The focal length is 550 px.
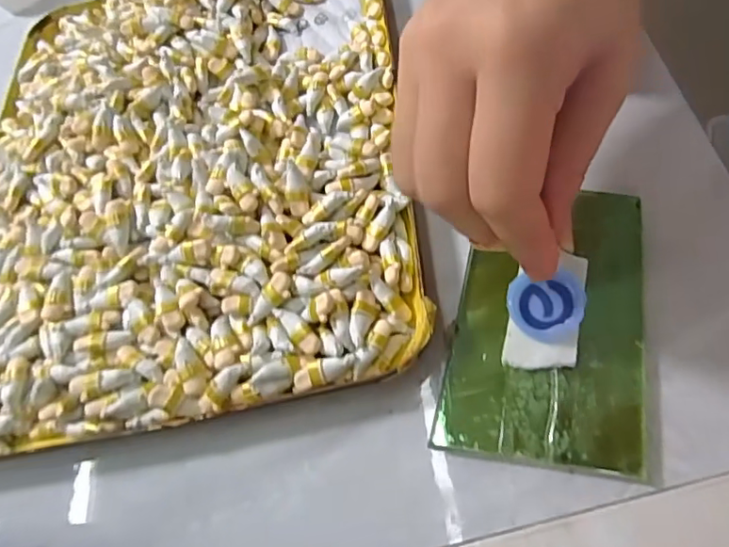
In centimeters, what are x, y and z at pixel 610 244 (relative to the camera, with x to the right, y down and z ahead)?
(9.4, -1.1, 19.6)

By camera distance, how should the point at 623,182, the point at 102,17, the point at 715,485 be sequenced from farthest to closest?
the point at 102,17 > the point at 623,182 > the point at 715,485

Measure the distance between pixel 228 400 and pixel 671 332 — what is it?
0.16m

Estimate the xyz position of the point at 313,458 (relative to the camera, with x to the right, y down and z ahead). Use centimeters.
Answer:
(-1.5, 6.3, 20.3)

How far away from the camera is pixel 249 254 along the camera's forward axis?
22.2 centimetres

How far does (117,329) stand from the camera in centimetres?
23.1

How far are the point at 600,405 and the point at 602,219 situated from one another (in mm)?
69

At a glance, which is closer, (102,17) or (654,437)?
(654,437)

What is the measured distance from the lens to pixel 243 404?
205 millimetres

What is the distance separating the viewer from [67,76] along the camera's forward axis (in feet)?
0.95

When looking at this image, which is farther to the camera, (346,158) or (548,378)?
(346,158)

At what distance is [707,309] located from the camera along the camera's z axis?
179mm

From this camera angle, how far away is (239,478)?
0.685ft

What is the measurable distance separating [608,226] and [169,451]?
0.18m

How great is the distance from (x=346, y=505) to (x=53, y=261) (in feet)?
0.51

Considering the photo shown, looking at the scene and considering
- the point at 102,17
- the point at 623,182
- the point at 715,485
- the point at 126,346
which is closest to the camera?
the point at 715,485

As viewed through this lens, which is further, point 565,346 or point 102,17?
point 102,17

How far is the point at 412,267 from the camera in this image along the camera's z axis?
0.21 meters

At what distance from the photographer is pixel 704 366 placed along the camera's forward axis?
0.567 feet

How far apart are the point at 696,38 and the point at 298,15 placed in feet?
3.90

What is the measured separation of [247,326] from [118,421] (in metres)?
0.05

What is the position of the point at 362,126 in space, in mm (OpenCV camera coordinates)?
(0, -66, 244)

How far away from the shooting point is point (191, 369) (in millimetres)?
213
